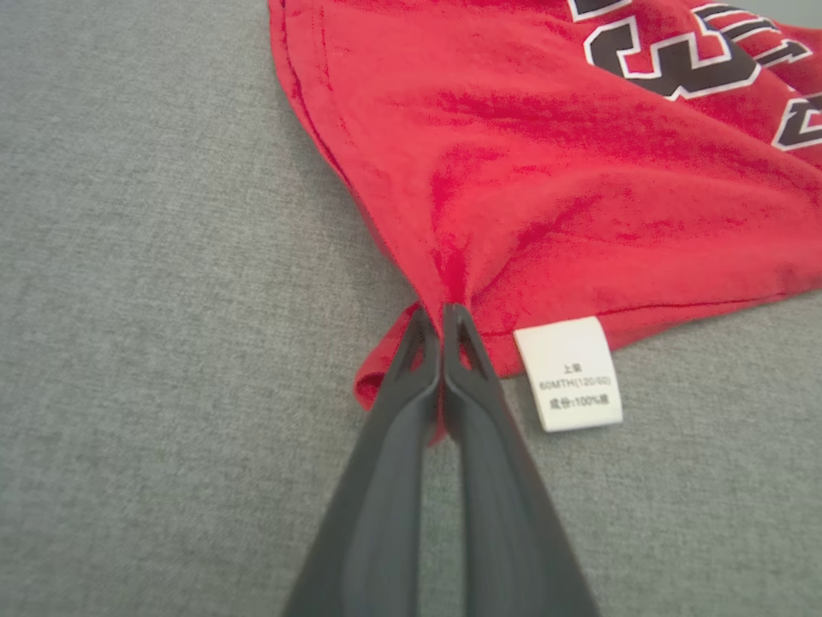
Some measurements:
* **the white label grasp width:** 2.4 centimetres
